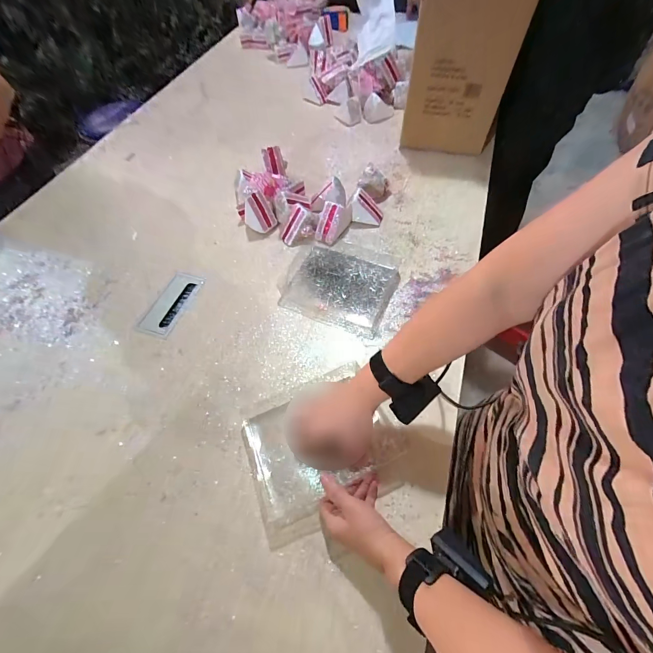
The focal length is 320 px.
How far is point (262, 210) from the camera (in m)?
0.719
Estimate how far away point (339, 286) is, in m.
0.662
